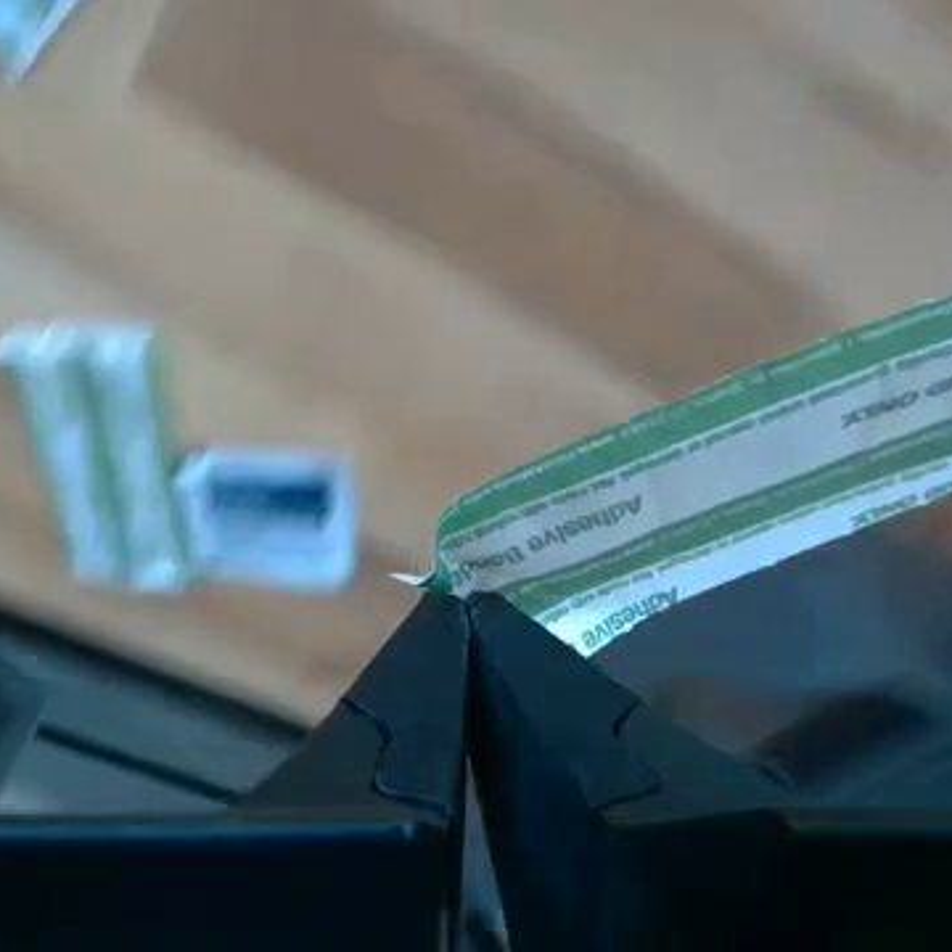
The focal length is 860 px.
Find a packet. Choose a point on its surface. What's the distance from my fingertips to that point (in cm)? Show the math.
Where the fingertips would meet: at (473, 622), depth ≈ 10.9 cm
Packet: at (265, 503), depth ≈ 27.8 cm
Forward = object depth − fingertip depth = 27.8 − 10.9 = 16.9 cm
Right of the fingertips ≈ -5.0 cm
Down from the fingertips ≈ -0.9 cm
Straight-line distance = √(forward² + right² + down²) = √(16.9² + (-5.0)² + (-0.9)²) = 17.6 cm
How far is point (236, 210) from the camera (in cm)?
21.4
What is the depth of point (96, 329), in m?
0.235
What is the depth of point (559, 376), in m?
0.241
